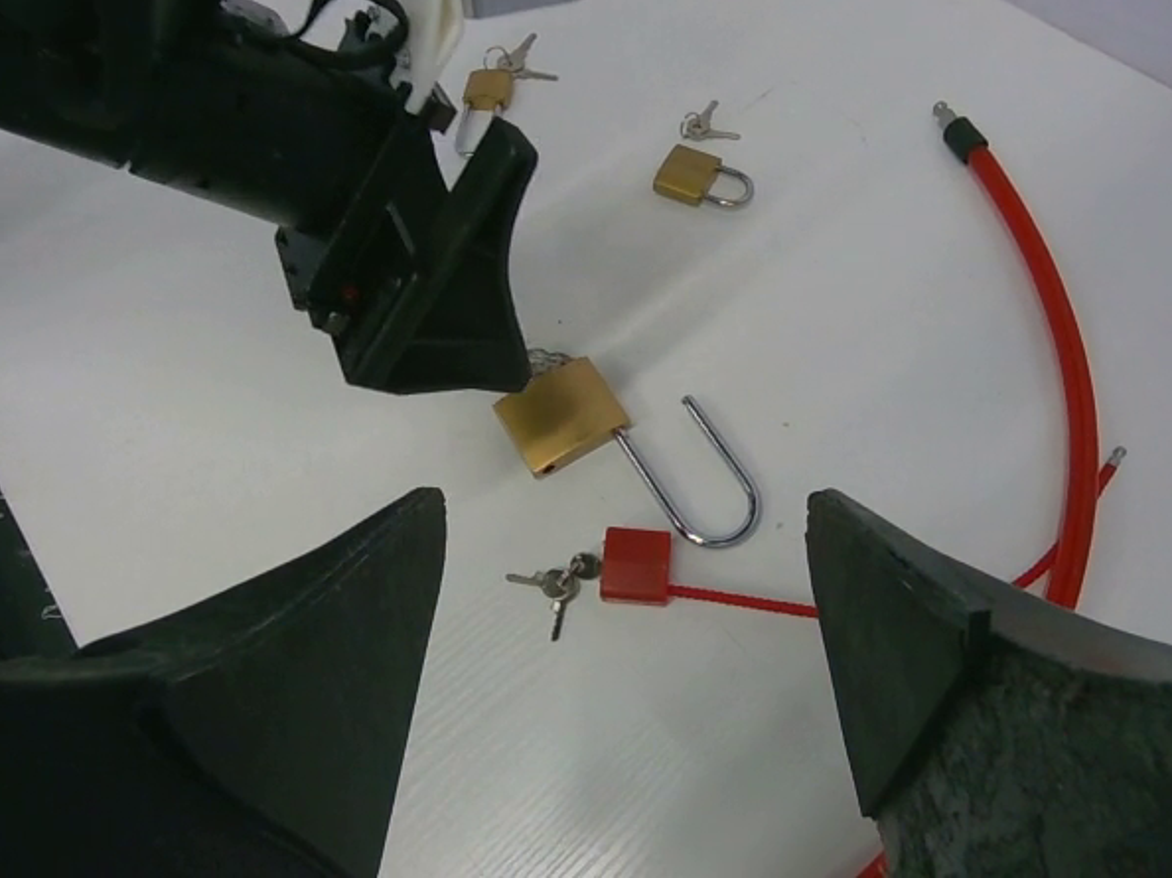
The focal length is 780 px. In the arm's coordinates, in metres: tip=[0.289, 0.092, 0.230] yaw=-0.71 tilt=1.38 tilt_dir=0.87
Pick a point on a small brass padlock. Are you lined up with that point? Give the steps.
Small brass padlock: at (567, 413)
Where the gripper would land if lowered vertically: (657, 698)
Offset right in the picture ≈ -0.044 m
Offset up in the picture ≈ 0.135 m
Picture right, in the arm's axes = (cos(yaw), sin(yaw)) = (cos(-0.71), sin(-0.71)) = (0.758, -0.652)
Picture up, in the arm's axes = (-sin(yaw), cos(yaw)) = (0.652, 0.758)
Move = offset right × picture right + offset up × picture up = -0.044 × (0.758, -0.652) + 0.135 × (0.652, 0.758) = (0.055, 0.131) m
Target = tip + move = (0.289, 0.092) + (0.055, 0.131) = (0.344, 0.223) m
Distance to move = √(0.055² + 0.131²) = 0.142 m
Lined up (within 0.02 m)? 0.142 ≥ 0.02, so no
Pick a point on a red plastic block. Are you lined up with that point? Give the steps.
Red plastic block: at (636, 553)
Where the gripper would land if lowered vertically: (657, 698)
Offset right in the picture ≈ -0.008 m
Offset up in the picture ≈ 0.060 m
Picture right, in the arm's axes = (cos(yaw), sin(yaw)) = (cos(-0.71), sin(-0.71)) = (0.758, -0.652)
Picture up, in the arm's axes = (-sin(yaw), cos(yaw)) = (0.652, 0.758)
Move = offset right × picture right + offset up × picture up = -0.008 × (0.758, -0.652) + 0.060 × (0.652, 0.758) = (0.033, 0.051) m
Target = tip + move = (0.289, 0.092) + (0.033, 0.051) = (0.322, 0.143) m
Distance to move = √(0.033² + 0.051²) = 0.061 m
Lined up (within 0.02 m)? 0.061 ≥ 0.02, so no
